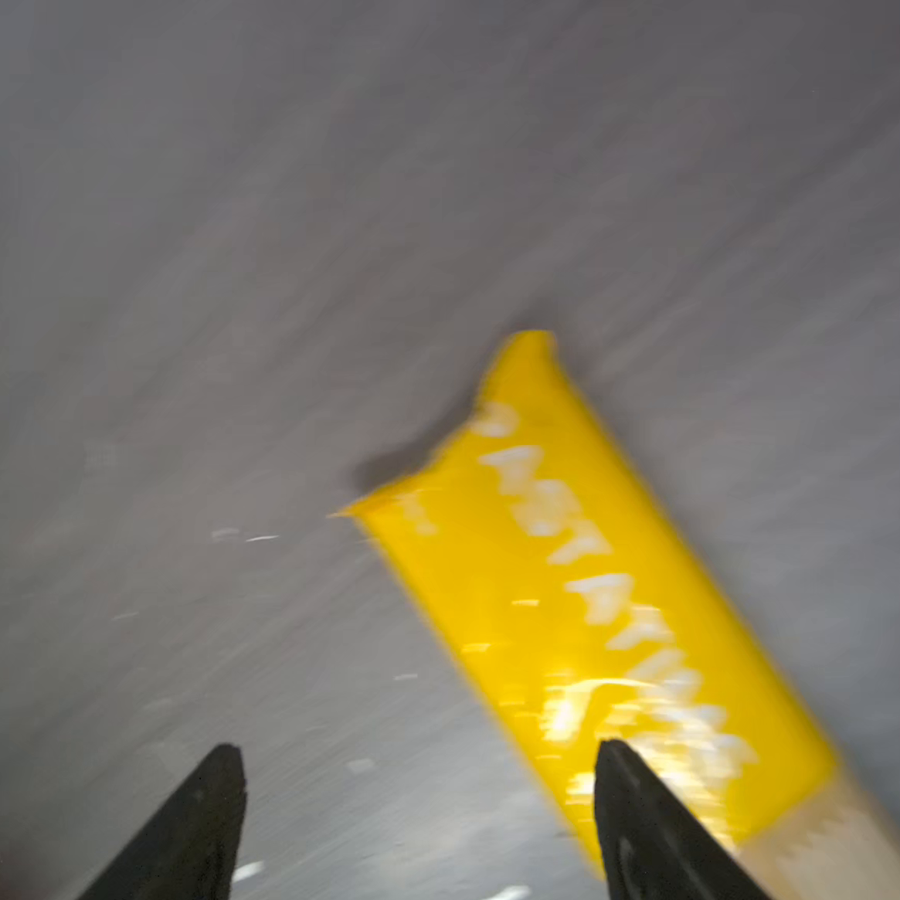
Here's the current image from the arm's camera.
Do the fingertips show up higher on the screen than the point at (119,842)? Yes
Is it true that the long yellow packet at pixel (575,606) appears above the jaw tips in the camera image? Yes
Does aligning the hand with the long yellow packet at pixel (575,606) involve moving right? Yes
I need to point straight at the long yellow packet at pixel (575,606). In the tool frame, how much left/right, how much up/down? Right 5.0 centimetres; down 2.2 centimetres
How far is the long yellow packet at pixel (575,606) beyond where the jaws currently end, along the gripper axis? Approximately 6.5 centimetres
